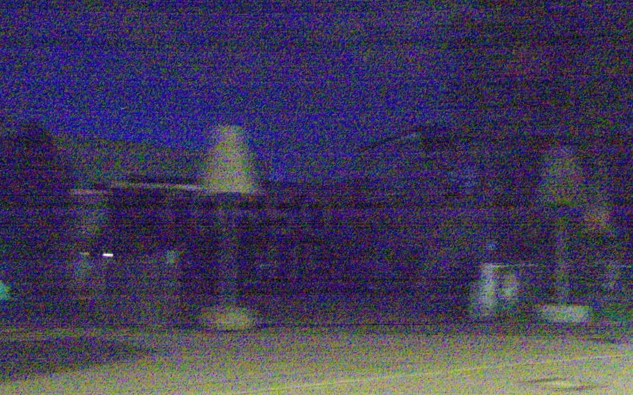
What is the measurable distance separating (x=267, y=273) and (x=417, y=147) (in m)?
14.9

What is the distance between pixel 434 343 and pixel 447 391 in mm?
4813

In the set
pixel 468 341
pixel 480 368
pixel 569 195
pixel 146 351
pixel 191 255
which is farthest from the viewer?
pixel 191 255

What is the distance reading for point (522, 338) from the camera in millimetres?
13901

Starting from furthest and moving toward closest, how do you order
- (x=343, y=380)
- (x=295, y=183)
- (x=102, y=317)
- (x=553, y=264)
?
(x=295, y=183)
(x=553, y=264)
(x=102, y=317)
(x=343, y=380)

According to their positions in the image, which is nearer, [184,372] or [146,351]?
[184,372]

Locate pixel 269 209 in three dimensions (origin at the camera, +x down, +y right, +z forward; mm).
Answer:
(868, -3642, 45884)

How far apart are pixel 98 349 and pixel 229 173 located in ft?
20.5

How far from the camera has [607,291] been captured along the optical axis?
2142 cm

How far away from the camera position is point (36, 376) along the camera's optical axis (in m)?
7.67

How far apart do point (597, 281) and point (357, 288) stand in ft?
78.6

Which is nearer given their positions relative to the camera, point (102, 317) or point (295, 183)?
point (102, 317)

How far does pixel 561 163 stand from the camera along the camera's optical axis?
64.3 ft

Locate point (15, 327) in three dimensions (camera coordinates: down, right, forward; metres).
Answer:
(3.03, -7.40, 14.00)

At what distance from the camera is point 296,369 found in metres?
8.61

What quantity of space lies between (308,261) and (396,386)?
128 ft

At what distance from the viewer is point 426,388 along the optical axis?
7621 mm

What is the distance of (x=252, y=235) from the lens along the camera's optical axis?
1730 inches

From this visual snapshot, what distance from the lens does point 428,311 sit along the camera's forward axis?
23441mm

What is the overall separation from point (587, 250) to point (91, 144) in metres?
55.6

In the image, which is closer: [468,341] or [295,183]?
[468,341]

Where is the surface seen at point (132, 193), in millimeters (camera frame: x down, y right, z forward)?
(-318, -13161, 42354)

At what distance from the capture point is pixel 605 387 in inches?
327
